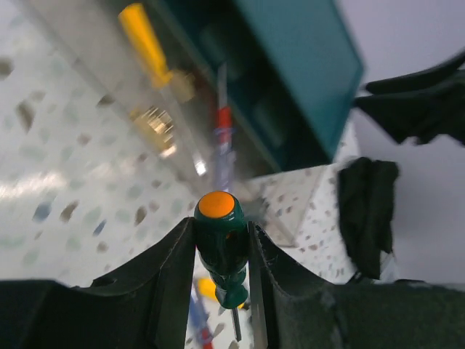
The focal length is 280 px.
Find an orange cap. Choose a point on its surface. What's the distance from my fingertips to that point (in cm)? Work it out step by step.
Where the fingertips would meet: pixel (221, 223), depth ≈ 14.8 cm
Orange cap: pixel (216, 205), depth ≈ 13.5 cm
Ahead = object depth - fingertip depth = 13.5 - 14.8 = -1.3 cm
Right of the fingertips ≈ -0.1 cm
Down from the fingertips ≈ -1.1 cm
Total distance = sqrt(ahead^2 + right^2 + down^2) = sqrt((-1.3)^2 + (-0.1)^2 + (-1.1)^2) = 1.7 cm
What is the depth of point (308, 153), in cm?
35.8
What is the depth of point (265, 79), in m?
0.379
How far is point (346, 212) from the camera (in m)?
0.644
